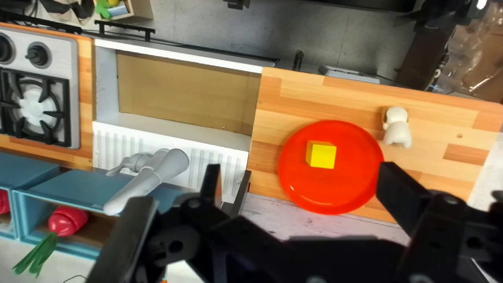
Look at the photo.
**How far is the plate @ column 346, row 187 from the block @ column 322, row 156, in centimetres? Digits only.**
9.0

**Judging by the image, how wide do you think the block @ column 322, row 156 is, in centimetres? Digits only.**
5.1

